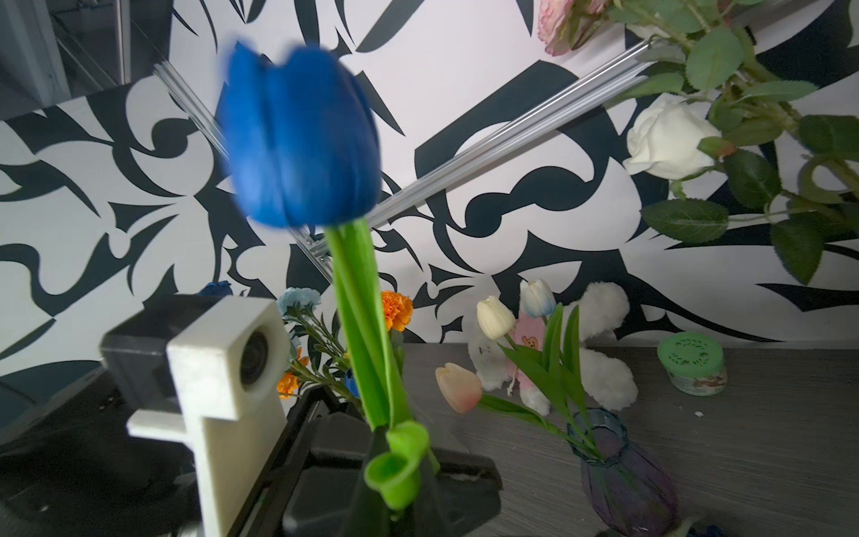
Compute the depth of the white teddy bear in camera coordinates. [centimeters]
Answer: 47.5cm
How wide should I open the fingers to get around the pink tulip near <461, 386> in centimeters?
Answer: 3.7cm
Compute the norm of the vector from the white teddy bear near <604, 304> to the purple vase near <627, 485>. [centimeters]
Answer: 24.3cm
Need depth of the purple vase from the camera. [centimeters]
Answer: 30.8cm
